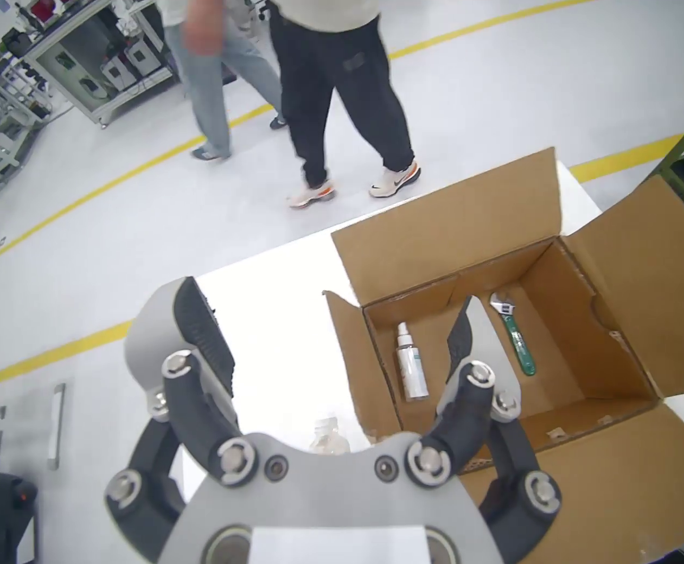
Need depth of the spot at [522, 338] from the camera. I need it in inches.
Approximately 17.0 in.

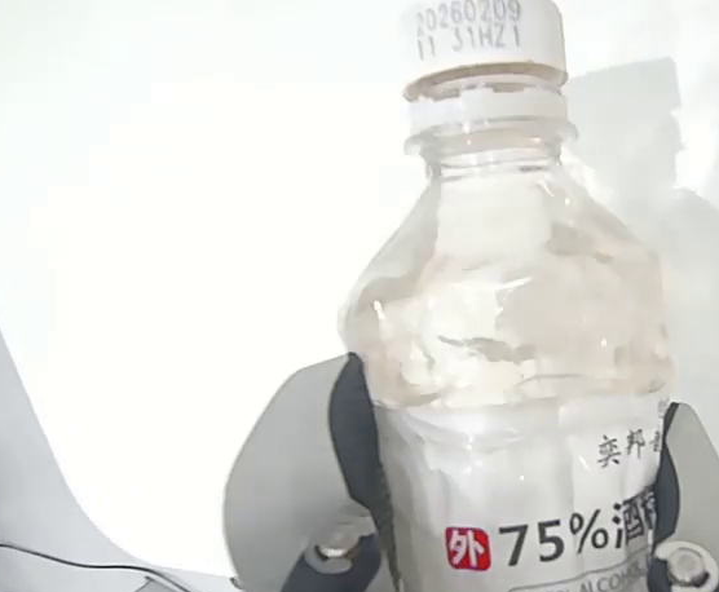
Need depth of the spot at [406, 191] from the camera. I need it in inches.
Approximately 7.7 in.

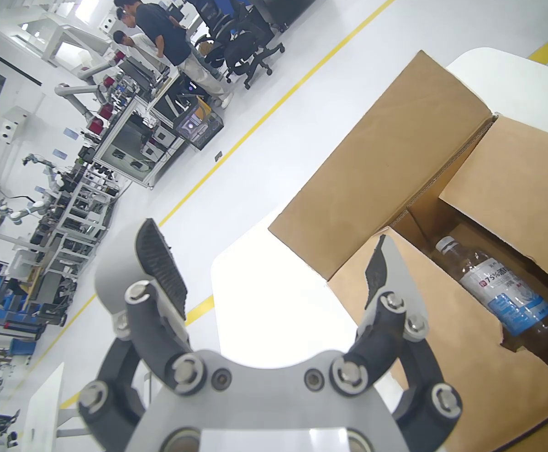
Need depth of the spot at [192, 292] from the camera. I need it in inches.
Approximately 70.0 in.

